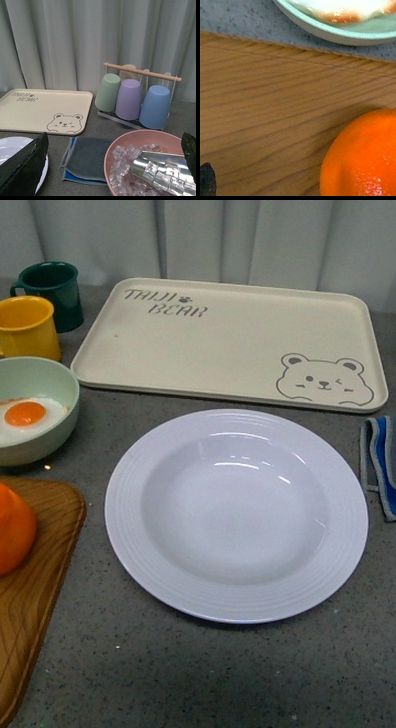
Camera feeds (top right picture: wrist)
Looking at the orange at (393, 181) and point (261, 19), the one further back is point (261, 19).
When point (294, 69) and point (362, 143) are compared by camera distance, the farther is point (294, 69).
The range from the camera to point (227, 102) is 0.21 meters.
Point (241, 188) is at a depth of 0.20 meters.
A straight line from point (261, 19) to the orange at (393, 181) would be 0.14 meters long.
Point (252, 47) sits 0.22 meters from the camera.
